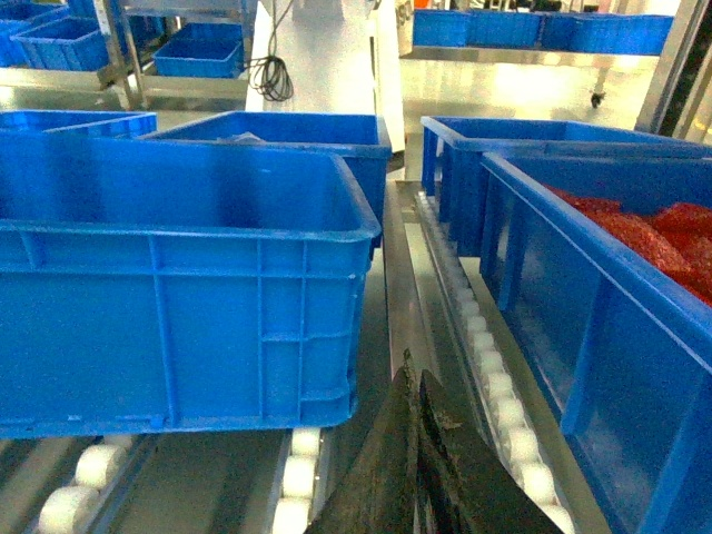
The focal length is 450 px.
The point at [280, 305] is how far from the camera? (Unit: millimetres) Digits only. 298
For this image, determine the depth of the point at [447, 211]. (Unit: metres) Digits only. 0.750
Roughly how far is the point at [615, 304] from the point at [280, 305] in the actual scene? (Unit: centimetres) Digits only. 21.5
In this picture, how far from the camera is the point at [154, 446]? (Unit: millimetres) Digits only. 363
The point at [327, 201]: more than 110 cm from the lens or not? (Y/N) N.
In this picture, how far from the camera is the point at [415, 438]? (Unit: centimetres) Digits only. 7.6
